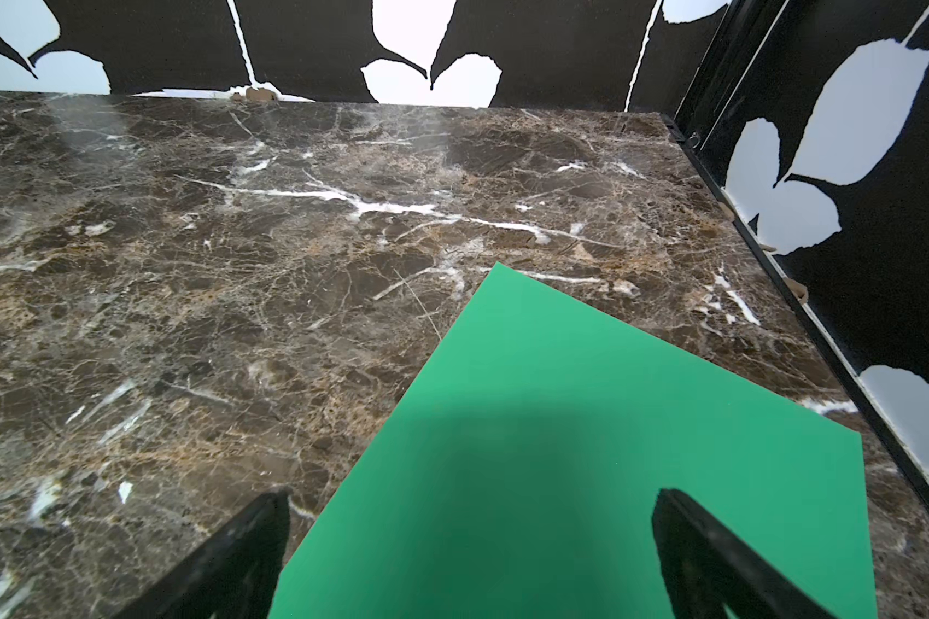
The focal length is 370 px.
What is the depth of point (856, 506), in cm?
16.5
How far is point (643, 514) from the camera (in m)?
0.159
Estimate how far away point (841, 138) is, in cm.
26.4
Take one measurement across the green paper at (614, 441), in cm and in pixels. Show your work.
True size ≈ 23.9 cm
Edge pixels: (372, 441), (860, 441)
Size in pixels = 860 - 372 = 488 px
